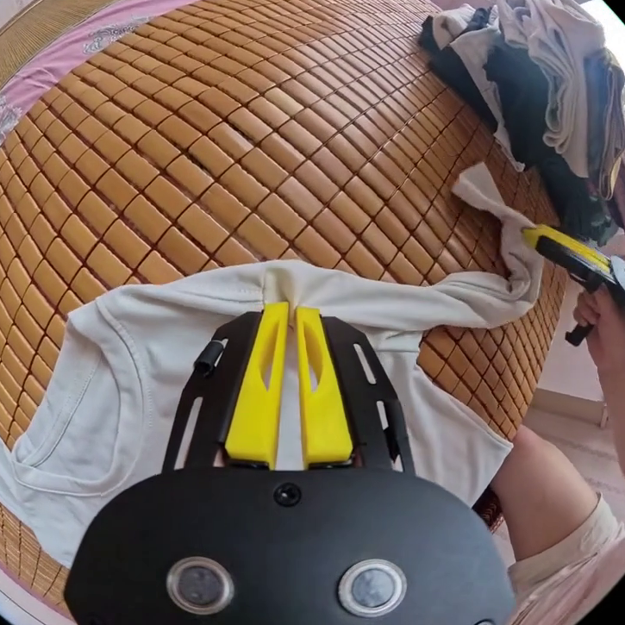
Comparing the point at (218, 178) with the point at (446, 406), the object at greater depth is the point at (446, 406).
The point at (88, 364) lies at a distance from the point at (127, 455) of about 0.098 m.
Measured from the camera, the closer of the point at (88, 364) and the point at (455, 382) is the point at (88, 364).
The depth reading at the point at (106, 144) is 0.163 m.
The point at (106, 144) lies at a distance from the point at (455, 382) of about 0.534 m.
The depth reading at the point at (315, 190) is 0.241 m.
